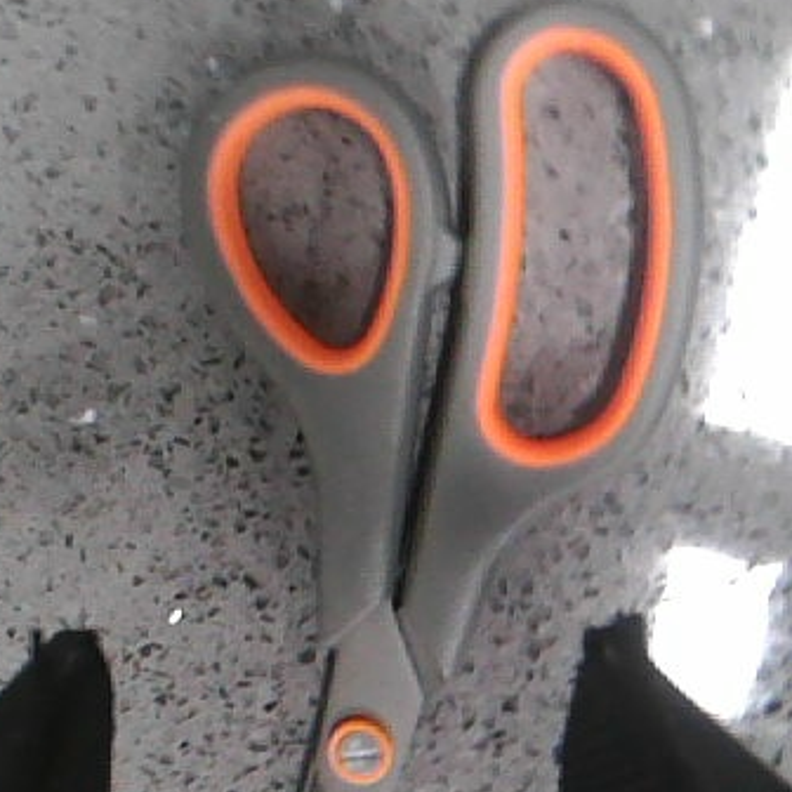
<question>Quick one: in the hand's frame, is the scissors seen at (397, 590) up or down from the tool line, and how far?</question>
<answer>Down 24 mm</answer>
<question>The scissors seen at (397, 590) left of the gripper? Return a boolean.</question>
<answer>False</answer>
